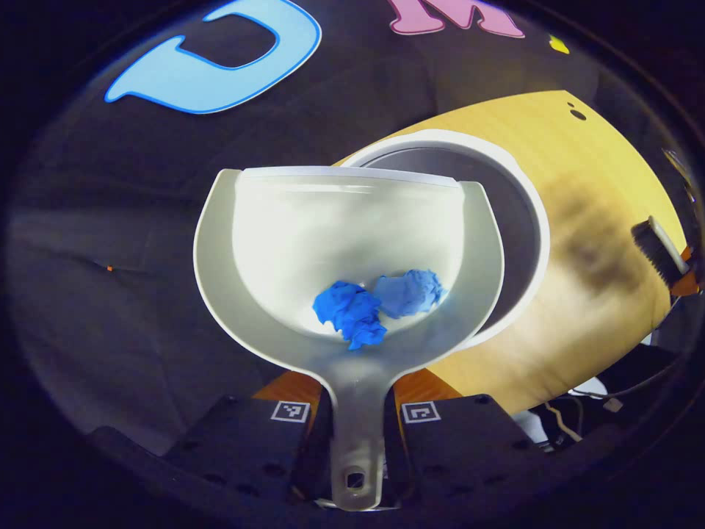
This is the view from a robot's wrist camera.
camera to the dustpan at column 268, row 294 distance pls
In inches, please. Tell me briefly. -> It's about 5.4 in away.
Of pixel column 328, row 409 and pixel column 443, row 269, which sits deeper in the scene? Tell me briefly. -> Pixel column 443, row 269 sits farther back.
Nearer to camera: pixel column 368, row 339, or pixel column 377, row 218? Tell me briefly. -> Pixel column 368, row 339 is closer to the camera.
